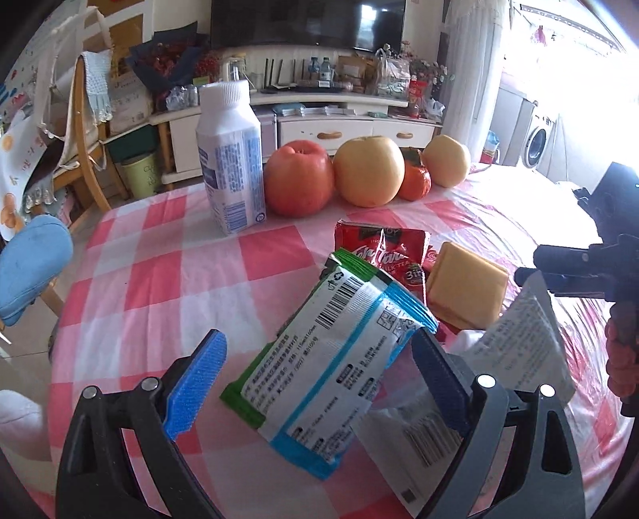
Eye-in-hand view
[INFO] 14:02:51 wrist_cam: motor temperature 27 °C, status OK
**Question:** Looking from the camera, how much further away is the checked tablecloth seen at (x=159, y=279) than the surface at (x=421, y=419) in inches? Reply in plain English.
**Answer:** Roughly 3.6 inches.

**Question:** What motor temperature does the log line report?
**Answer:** The log line reports a motor temperature of 27 °C.

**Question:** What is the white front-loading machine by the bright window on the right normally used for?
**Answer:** It is normally used for washing clothes.

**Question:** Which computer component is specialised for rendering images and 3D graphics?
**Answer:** The graphics processing unit, or GPU, is specialised for that.

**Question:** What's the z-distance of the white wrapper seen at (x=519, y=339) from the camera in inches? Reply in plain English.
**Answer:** I'd say 3.6 inches.

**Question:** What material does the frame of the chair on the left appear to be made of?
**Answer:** Light brown wood

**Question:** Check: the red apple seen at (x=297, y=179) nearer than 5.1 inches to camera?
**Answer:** No

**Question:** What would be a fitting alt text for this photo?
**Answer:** A robotic gripper reaches toward snack packets, fruit and a white bottle on a pink and white checked table.

